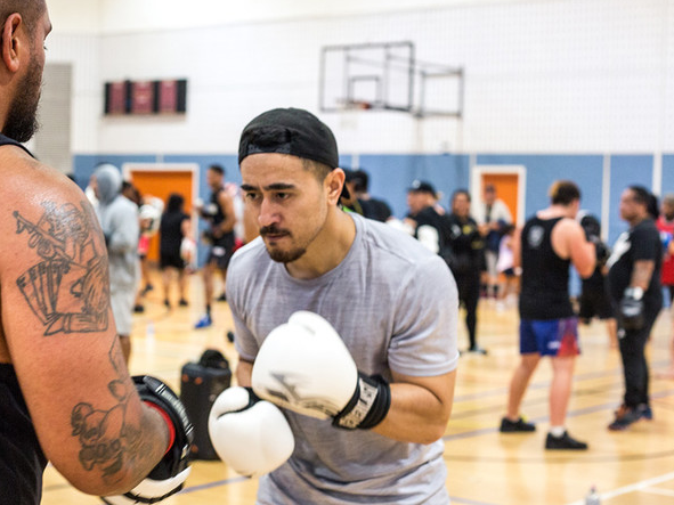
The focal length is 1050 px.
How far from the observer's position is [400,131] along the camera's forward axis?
19679 mm

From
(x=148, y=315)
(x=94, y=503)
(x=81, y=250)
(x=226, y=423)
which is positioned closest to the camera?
(x=81, y=250)

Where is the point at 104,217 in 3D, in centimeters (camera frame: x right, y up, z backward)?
(-185, 28, -829)

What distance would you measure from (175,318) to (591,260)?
27.3 ft

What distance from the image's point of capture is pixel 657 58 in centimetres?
1715

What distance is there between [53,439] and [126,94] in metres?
22.5

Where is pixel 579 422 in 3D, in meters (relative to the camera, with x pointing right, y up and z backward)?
(2.01, -1.41, -8.81)

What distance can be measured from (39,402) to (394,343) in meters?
1.22

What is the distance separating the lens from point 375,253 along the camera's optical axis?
2.72m

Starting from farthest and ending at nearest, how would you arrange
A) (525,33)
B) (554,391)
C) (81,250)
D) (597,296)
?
(525,33) > (597,296) > (554,391) > (81,250)

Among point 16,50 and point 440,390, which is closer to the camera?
point 16,50

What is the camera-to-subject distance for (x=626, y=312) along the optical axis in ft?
27.1

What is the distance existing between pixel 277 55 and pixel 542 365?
36.1 ft

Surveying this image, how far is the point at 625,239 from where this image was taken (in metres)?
8.78

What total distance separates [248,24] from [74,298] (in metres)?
20.6

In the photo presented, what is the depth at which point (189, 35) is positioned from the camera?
22.4 metres

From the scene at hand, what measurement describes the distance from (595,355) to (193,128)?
12.0 m

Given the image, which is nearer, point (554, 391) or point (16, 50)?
point (16, 50)

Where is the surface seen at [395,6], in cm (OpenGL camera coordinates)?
(108, 458, -1979)

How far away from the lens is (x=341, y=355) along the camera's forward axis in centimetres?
235

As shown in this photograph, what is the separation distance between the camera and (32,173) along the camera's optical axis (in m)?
1.61

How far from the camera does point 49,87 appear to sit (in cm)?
2347

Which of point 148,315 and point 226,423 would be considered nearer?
point 226,423
